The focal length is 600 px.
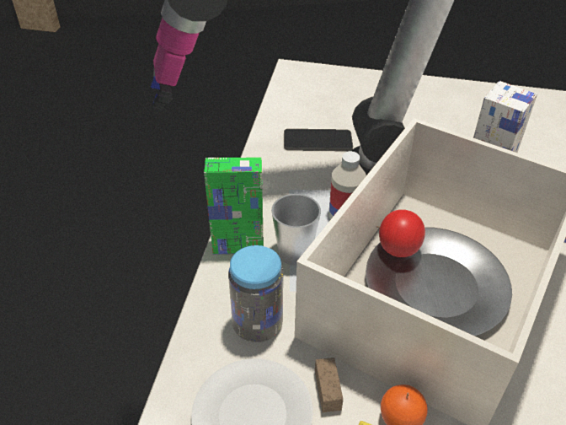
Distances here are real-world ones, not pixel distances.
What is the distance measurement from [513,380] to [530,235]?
0.971ft

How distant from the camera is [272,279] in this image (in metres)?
0.828

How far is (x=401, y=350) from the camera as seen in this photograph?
31.32 inches

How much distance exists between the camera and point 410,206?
3.715 feet

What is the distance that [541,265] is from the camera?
1.024m

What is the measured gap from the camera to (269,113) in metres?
1.359

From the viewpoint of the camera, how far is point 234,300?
0.862 metres

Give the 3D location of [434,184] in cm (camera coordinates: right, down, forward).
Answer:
(27.9, -5.2, 110.2)

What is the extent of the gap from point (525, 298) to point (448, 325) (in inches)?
12.33

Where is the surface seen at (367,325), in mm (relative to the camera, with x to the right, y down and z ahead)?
(113, 150, 803)

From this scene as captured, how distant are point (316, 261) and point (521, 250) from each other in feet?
1.405

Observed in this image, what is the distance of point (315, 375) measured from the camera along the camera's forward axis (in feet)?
2.860

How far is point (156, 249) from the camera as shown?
231.1 cm

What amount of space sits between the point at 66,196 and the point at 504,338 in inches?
80.37

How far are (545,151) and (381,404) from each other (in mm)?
742

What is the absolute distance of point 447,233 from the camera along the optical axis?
105.6 centimetres

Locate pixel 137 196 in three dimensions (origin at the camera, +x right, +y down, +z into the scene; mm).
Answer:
(-598, -68, 2530)

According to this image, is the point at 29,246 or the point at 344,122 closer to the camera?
the point at 344,122

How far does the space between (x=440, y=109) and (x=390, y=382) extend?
0.744m
